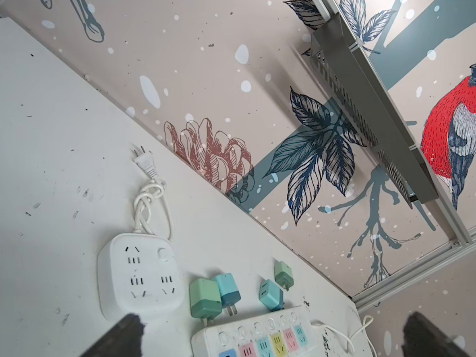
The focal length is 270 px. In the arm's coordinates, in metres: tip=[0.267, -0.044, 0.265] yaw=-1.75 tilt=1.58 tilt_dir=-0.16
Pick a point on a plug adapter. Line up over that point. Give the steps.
Plug adapter: at (140, 278)
Going straight down, the gripper lands: below the image
Gap right in the image ≈ 0.023 m
Gap up in the image ≈ 0.182 m
Image right, in the arm's axes = (cos(yaw), sin(yaw)) = (cos(-1.75), sin(-1.75)) = (-0.178, -0.984)
Image up, in the arm's axes = (-sin(yaw), cos(yaw)) = (0.984, -0.178)
Move = gap right × image right + gap up × image up = 0.023 × (-0.178, -0.984) + 0.182 × (0.984, -0.178) = (0.175, -0.055) m
New position = tip + move = (0.267, -0.044) + (0.175, -0.055) = (0.442, -0.099) m
Distance to move = √(0.175² + (-0.055)²) = 0.183 m
Lined up to begin with (within 0.02 m)? 0.183 ≥ 0.02, so no
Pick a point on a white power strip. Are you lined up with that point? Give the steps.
White power strip: at (242, 350)
Going straight down, the gripper lands: below the image
Gap right in the image ≈ 0.198 m
Gap up in the image ≈ 0.184 m
Image right, in the arm's axes = (cos(yaw), sin(yaw)) = (cos(-1.75), sin(-1.75)) = (-0.178, -0.984)
Image up, in the arm's axes = (-sin(yaw), cos(yaw)) = (0.984, -0.178)
Move = gap right × image right + gap up × image up = 0.198 × (-0.178, -0.984) + 0.184 × (0.984, -0.178) = (0.146, -0.228) m
New position = tip + move = (0.267, -0.044) + (0.146, -0.228) = (0.413, -0.272) m
Distance to move = √(0.146² + (-0.228)²) = 0.271 m
Lined up (within 0.02 m)? 0.271 ≥ 0.02, so no
